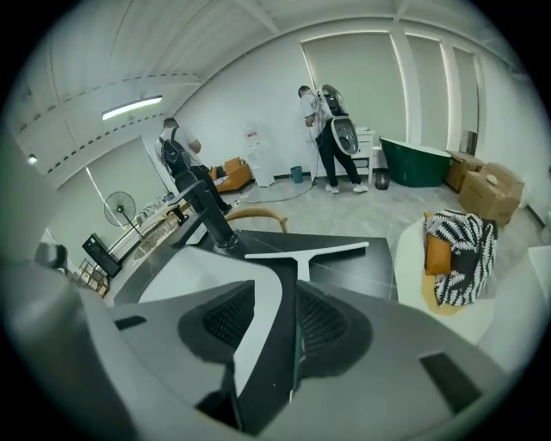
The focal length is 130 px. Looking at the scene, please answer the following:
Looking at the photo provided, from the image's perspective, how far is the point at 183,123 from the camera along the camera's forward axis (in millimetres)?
2659

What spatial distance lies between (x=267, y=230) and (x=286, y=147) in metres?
1.75

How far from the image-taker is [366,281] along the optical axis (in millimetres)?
173

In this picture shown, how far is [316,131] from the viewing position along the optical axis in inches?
54.12

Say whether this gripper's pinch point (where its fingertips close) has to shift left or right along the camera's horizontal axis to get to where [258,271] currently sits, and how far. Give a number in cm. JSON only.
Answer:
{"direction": "left", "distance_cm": 2.6}

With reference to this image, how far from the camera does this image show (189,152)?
1318 millimetres

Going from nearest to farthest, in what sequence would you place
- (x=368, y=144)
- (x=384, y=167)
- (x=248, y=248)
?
(x=248, y=248) < (x=368, y=144) < (x=384, y=167)

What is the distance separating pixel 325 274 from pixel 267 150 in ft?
8.92

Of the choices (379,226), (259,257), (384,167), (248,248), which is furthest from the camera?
(384,167)

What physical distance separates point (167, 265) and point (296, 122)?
259.6 cm

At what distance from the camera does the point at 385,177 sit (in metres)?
1.46

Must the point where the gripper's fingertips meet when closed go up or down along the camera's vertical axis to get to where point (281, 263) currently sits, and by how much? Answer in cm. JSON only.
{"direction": "down", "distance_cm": 3.9}

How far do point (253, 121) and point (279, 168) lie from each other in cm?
110.5

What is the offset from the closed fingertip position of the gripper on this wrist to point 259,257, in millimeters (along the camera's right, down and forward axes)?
(-25, 32, 164)

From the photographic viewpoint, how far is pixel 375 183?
5.120 ft

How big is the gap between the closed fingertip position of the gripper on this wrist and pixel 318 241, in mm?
199

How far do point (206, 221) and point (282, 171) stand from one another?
8.557 feet

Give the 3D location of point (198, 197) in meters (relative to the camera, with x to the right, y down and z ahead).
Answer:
(-0.172, -0.047, 0.267)

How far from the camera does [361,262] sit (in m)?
0.20

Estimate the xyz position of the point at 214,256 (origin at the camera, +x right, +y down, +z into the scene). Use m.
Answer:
(-0.169, 0.107, 0.341)

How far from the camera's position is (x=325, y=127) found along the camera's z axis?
1263 mm

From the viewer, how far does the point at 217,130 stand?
2.55 m

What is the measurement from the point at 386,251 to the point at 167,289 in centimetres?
56.7

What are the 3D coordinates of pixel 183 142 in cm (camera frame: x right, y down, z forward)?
(-106.9, -89.8, 121.7)

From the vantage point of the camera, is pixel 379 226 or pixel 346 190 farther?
pixel 346 190

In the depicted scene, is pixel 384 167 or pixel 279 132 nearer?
pixel 384 167

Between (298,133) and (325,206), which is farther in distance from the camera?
(298,133)
